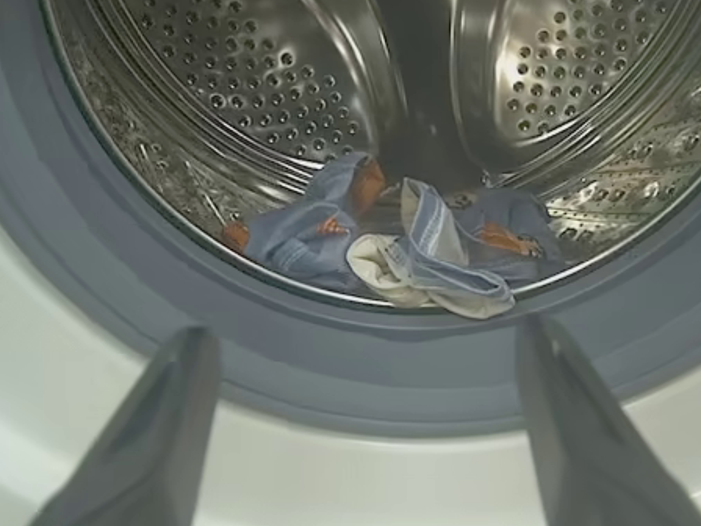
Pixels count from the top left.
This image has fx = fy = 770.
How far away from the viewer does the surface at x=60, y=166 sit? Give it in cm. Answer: 26.6 cm
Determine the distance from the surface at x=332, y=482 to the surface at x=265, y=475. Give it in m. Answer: 0.029 m
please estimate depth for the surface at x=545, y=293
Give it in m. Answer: 0.345 m
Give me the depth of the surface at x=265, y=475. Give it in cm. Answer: 33.2 cm
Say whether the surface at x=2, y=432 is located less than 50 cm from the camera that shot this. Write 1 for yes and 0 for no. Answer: 1
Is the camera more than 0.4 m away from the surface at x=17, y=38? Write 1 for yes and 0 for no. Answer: 0
